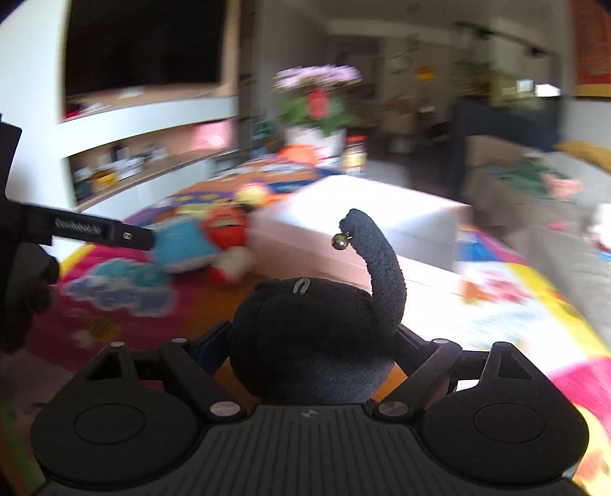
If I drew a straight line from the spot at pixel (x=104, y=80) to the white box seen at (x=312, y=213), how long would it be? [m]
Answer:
About 1.852 meters.
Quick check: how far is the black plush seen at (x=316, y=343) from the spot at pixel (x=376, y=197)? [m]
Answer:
About 0.309 meters.
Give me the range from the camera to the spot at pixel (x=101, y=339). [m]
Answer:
About 0.193 meters.
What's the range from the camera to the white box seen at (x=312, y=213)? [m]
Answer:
About 0.323 meters.
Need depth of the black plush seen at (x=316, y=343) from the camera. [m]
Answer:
About 0.102 meters.
